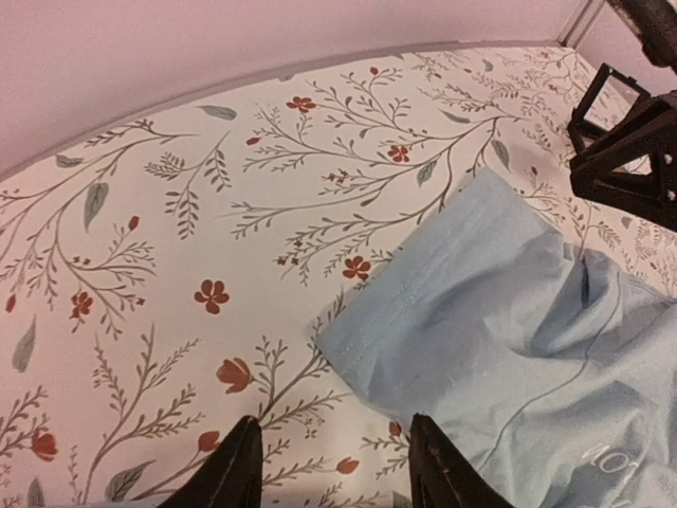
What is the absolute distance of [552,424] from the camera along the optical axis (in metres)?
0.158

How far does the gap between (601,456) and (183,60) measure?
1.250 feet

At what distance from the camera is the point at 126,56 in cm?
18.9

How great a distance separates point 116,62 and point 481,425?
0.303 meters

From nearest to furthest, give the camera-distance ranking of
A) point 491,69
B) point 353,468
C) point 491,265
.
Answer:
point 353,468, point 491,265, point 491,69

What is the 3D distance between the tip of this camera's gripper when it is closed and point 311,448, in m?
0.060

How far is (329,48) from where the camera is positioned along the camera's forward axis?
281 mm

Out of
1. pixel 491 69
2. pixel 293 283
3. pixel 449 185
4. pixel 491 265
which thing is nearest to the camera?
pixel 293 283

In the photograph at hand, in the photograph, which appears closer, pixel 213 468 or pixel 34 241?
pixel 213 468

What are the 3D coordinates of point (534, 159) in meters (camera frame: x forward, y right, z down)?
(0.258, 0.163, -0.073)

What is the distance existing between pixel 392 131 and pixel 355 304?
0.128 m

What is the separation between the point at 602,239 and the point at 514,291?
118mm

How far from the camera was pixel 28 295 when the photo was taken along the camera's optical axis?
5.68 inches

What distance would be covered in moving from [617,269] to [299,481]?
0.859 feet

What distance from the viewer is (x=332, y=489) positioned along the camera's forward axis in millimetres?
133

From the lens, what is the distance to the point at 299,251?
0.185 meters

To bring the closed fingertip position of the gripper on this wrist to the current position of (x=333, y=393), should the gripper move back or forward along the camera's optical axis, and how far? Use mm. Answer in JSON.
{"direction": "forward", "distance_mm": 60}

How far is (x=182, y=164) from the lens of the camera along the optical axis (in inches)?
7.78

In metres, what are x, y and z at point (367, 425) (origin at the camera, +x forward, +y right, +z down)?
(0.149, 0.015, 0.080)

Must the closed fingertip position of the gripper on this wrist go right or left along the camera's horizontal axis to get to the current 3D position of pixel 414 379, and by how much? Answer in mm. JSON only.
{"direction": "right", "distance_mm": 36}

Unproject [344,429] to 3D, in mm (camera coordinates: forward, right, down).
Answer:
(147, 4, 80)

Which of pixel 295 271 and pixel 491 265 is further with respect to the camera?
pixel 491 265

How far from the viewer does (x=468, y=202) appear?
0.717ft

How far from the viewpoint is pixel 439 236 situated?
0.666ft

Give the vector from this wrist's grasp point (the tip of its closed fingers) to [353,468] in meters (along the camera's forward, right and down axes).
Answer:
(0.045, 0.008, 0.045)

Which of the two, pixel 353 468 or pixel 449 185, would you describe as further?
pixel 449 185

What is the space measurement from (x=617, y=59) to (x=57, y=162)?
28.92 inches
